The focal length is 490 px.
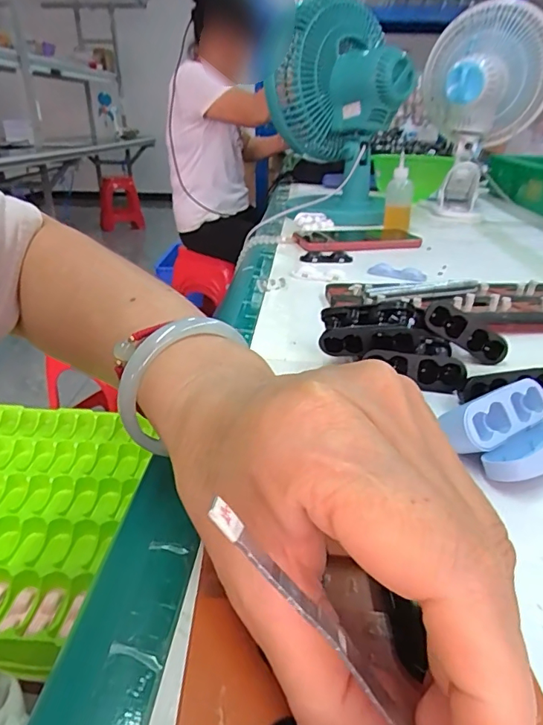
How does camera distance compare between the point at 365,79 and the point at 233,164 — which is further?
the point at 233,164

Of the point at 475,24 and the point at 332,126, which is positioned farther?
the point at 475,24

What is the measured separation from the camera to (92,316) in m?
0.222

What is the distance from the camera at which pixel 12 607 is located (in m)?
0.493

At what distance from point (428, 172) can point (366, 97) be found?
0.356 meters

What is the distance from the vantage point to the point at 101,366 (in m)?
0.223

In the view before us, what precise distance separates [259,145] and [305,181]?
73.2cm

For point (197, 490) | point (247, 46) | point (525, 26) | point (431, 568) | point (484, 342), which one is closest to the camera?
point (431, 568)

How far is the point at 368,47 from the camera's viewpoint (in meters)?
0.743

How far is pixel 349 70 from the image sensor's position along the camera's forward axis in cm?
74.5

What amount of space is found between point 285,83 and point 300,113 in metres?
0.057

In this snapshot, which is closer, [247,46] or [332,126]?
[332,126]

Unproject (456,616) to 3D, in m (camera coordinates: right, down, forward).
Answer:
(0.031, 0.043, 0.082)

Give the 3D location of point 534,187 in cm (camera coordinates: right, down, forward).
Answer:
(54.5, -36.2, 100.9)

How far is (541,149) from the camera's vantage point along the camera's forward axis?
4.381 ft

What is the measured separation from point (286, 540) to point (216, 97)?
1.607 m

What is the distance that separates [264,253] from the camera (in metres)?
0.660

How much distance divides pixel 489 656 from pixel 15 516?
0.627 metres

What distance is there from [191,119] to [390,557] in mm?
1767

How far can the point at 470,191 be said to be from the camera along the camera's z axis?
0.904m

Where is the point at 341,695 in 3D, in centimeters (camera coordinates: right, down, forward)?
(1.5, 7.2, 10.5)

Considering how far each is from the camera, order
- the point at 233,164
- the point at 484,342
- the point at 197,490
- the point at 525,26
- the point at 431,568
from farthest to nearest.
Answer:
the point at 233,164
the point at 525,26
the point at 484,342
the point at 197,490
the point at 431,568

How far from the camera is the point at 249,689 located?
125 millimetres
